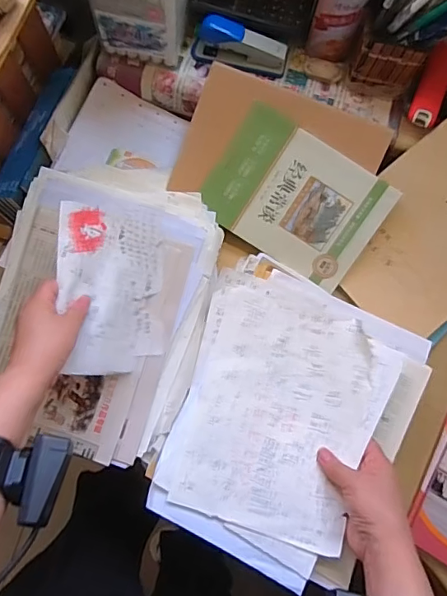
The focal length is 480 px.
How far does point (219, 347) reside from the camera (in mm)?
574

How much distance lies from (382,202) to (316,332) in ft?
0.65

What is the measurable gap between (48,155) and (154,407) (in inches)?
13.79

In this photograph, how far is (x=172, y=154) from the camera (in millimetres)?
664

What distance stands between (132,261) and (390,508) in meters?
0.38

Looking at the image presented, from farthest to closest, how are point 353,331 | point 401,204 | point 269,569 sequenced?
point 401,204, point 353,331, point 269,569

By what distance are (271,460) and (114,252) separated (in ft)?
0.97

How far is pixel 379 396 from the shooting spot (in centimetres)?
54.7

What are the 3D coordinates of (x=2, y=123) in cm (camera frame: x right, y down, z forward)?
(-27.3, -21.5, 57.0)

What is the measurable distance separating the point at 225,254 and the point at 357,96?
0.28 meters

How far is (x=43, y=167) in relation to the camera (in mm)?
605

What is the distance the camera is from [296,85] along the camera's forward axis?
0.64 m

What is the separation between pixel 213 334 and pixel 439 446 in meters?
0.33

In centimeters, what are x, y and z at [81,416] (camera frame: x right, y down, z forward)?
(-17.5, 14.5, 59.7)

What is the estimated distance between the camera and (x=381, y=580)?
0.44 m

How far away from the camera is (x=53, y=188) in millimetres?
580

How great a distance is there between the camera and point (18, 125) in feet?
1.96

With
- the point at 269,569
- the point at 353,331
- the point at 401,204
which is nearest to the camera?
the point at 269,569

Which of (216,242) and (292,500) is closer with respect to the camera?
(292,500)

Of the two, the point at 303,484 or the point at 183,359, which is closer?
the point at 303,484

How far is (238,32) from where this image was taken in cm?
59.3

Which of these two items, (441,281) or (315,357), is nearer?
(315,357)

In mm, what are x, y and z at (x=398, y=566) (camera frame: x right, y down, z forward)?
(152, 234, 441)
